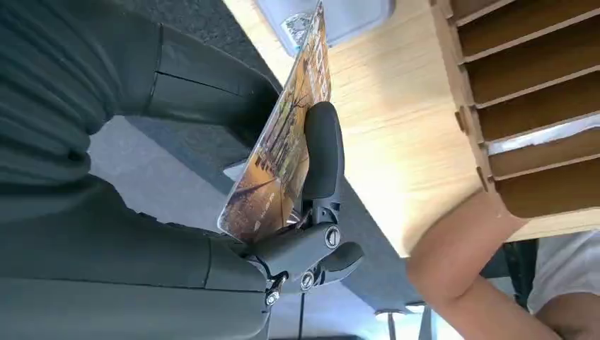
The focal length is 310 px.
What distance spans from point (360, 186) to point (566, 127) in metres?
0.251

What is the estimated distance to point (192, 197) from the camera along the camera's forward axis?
1.900 metres

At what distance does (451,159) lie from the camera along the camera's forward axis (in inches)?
14.45

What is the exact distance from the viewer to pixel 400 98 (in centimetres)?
30.1

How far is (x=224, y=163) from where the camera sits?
1.645 metres

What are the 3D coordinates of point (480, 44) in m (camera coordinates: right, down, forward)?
(0.100, -0.071, 0.168)

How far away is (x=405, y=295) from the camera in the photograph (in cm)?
309.9

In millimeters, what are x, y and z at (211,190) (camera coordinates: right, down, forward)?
(-533, 113, 1842)

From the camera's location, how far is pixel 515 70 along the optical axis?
178mm

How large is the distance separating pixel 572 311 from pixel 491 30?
559 mm

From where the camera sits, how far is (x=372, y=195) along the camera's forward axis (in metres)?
0.431

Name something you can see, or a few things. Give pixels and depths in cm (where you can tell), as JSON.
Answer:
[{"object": "sensor", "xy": [347, 17], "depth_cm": 21.5}, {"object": "card", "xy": [286, 151]}]

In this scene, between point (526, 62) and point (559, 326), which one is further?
point (559, 326)

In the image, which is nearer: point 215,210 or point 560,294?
point 560,294

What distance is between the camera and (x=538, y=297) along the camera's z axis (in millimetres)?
562

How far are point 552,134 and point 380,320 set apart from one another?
395.4cm

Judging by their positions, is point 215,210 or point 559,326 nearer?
point 559,326
